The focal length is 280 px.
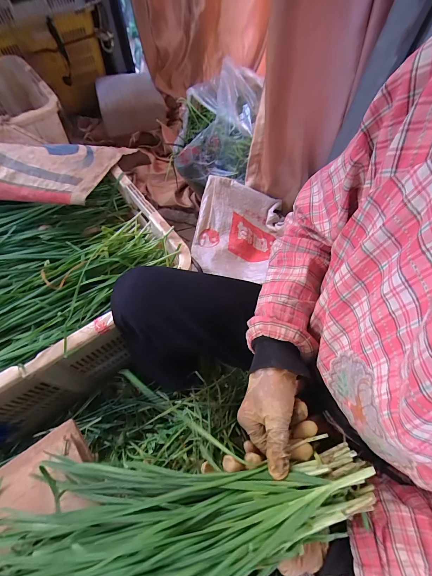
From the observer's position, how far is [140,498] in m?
0.298

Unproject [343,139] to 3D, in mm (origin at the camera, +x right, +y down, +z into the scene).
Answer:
(274, -321, 605)

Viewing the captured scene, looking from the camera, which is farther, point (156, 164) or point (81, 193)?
point (156, 164)

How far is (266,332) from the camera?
0.326 m

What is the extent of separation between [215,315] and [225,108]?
0.590 m

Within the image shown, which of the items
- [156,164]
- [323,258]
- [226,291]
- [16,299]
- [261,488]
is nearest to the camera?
[261,488]

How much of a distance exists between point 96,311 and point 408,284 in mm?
488

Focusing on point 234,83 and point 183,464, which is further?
point 234,83

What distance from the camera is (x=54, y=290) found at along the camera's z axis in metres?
0.517

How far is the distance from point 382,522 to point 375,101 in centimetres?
39.3

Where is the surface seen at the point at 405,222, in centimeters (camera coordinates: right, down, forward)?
(14.0, -4.8, 20.8)

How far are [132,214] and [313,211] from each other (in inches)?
19.89

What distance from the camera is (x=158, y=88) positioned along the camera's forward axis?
1.144 meters

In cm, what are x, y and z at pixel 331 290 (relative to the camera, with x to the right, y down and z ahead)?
(11.6, 0.3, 28.2)

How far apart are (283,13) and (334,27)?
0.125 meters

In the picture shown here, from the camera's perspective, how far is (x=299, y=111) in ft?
2.148

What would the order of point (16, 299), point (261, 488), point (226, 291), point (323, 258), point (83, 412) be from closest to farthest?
point (261, 488) < point (323, 258) < point (226, 291) < point (16, 299) < point (83, 412)

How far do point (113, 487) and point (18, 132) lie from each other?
0.913 meters

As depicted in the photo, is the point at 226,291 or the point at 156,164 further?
the point at 156,164

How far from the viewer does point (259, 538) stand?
0.241 meters

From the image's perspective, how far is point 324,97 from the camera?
0.635m

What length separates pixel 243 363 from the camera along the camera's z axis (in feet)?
1.567

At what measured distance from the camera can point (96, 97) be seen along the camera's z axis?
3.888 ft
